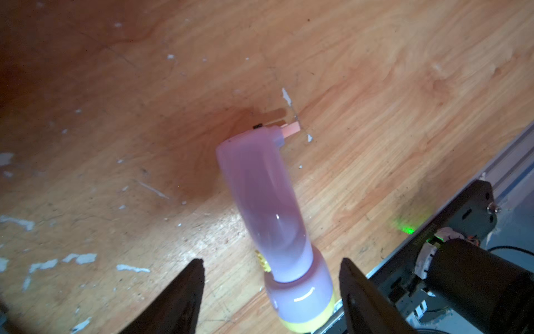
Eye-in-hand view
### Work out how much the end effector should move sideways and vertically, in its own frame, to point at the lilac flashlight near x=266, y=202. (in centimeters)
Move 0.2 centimeters to the left and 2.3 centimeters up.

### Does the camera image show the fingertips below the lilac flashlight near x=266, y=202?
Yep.

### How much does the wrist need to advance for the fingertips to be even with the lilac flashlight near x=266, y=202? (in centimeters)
Roughly 1.9 centimeters ahead of the tips.

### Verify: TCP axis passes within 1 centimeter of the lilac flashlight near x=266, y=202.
Nope

